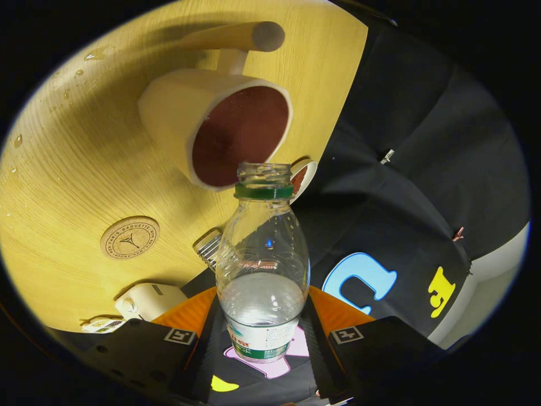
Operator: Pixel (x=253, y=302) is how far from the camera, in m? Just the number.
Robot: 0.092
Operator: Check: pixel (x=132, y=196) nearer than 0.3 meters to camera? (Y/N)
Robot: Y.
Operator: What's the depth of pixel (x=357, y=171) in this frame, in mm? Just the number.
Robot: 840
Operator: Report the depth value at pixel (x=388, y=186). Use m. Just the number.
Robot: 0.808
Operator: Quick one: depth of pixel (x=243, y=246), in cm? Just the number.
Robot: 9.6
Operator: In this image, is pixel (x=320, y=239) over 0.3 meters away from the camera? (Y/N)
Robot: Y.
